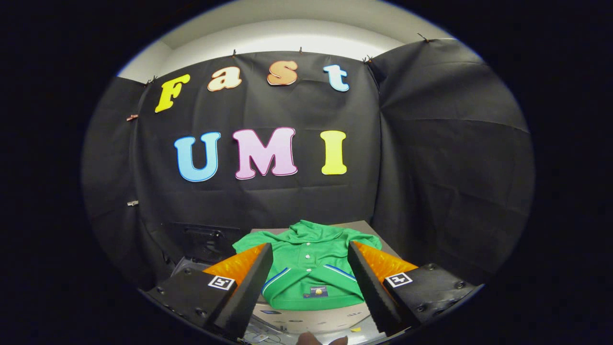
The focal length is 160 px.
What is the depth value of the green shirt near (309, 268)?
Around 10.2 in
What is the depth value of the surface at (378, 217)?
Around 37.6 in
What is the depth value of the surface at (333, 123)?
Around 35.3 in
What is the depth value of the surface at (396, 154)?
Around 33.7 in
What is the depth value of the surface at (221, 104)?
Around 28.5 in
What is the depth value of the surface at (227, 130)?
Around 29.9 in
